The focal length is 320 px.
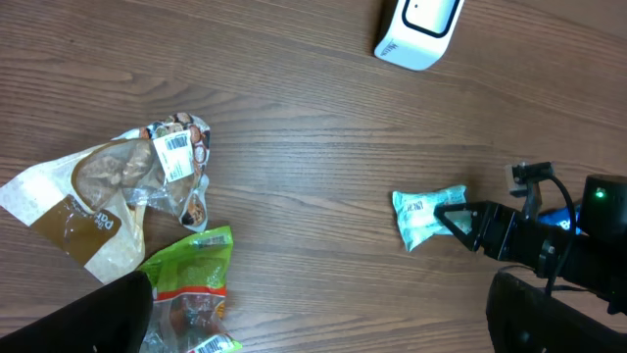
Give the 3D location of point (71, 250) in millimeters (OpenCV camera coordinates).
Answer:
(-262, 78, 339)

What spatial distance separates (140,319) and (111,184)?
0.304 m

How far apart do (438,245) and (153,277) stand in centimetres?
39.8

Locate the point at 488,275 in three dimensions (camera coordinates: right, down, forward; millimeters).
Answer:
(283, 159, 516)

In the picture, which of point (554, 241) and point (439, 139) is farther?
point (439, 139)

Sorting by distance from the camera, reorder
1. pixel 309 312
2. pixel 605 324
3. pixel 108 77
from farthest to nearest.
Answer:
pixel 605 324 → pixel 309 312 → pixel 108 77

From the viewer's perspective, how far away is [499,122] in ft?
1.741

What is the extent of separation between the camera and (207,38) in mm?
413

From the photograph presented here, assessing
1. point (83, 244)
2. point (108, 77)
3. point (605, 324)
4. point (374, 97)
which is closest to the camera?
point (83, 244)

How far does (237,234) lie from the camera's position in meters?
0.417

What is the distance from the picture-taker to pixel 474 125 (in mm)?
518

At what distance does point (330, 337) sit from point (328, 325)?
0.018m

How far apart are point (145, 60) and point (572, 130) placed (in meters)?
0.706

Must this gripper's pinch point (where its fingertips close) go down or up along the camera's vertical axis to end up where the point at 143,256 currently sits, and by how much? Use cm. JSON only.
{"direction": "down", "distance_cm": 5.5}

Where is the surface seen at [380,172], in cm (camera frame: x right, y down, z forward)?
(9.7, -0.9, 47.2)

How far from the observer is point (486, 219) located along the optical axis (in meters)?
0.391

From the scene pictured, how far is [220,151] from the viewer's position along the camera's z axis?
1.359ft

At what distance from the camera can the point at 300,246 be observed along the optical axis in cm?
43.8

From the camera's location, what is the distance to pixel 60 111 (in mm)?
368

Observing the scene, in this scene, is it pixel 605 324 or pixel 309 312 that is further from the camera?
pixel 605 324

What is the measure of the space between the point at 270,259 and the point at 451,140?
33.3 cm

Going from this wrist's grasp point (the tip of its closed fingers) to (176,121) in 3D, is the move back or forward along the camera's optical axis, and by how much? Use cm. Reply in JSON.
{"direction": "forward", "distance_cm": 27.0}

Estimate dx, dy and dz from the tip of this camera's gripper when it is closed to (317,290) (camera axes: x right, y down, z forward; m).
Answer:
(0.005, 0.123, 0.347)

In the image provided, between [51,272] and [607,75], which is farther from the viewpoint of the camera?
[607,75]

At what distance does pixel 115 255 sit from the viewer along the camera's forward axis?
0.349m

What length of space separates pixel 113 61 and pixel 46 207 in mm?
184

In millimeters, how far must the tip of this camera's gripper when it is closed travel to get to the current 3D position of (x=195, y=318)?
324
